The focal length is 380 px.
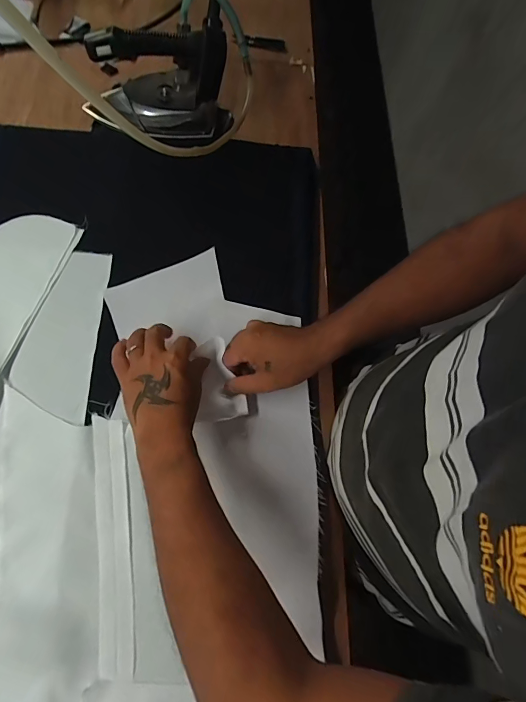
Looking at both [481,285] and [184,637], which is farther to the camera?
[481,285]

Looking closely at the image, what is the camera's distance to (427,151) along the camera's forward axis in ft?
3.285

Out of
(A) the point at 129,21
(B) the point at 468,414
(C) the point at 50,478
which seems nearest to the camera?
(B) the point at 468,414

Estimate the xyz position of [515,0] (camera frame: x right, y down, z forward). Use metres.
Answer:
(0.529, -0.744, 0.779)

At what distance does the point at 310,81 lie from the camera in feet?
2.207

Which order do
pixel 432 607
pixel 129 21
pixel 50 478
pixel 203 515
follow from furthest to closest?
1. pixel 129 21
2. pixel 50 478
3. pixel 432 607
4. pixel 203 515

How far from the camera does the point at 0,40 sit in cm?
59.7

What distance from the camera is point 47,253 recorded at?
0.496 meters

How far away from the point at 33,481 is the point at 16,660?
0.536 feet

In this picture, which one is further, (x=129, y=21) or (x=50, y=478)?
(x=129, y=21)

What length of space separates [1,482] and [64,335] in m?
0.183

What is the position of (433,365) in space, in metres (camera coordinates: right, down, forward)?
(0.143, 0.010, 0.339)

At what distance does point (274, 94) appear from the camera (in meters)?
0.678

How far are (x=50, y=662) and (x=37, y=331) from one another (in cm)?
35.5

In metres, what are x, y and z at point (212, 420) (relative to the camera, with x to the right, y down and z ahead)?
(-0.064, 0.081, 0.463)

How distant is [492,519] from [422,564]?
0.440ft

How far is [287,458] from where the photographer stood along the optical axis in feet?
1.611

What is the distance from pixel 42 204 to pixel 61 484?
0.425 meters

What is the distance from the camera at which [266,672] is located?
0.825ft

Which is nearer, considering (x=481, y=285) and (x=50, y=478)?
(x=481, y=285)

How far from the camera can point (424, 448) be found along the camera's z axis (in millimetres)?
331

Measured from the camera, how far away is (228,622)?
0.868 ft

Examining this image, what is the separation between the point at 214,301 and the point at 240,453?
202 mm
